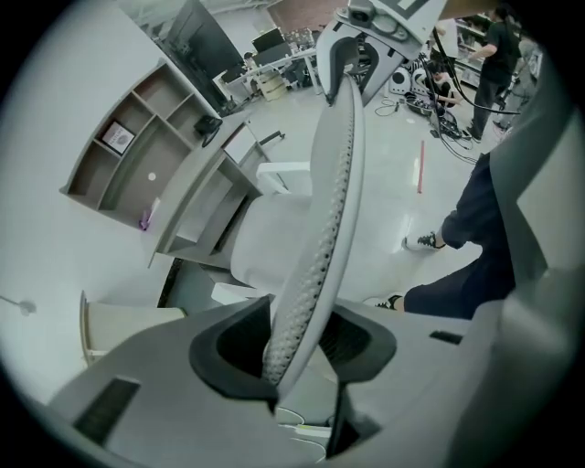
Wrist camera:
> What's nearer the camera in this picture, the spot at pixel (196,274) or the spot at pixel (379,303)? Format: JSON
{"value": "spot at pixel (379,303)"}
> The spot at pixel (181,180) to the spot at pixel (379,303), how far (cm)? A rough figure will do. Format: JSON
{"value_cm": 130}
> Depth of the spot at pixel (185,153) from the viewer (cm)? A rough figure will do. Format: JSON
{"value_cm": 74}
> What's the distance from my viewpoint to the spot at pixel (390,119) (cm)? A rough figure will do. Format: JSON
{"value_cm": 109}
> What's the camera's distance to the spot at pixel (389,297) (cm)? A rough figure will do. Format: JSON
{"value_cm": 63}
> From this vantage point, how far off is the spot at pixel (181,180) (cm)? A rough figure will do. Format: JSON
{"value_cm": 62}
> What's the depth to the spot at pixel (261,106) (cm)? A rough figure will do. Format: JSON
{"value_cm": 226}
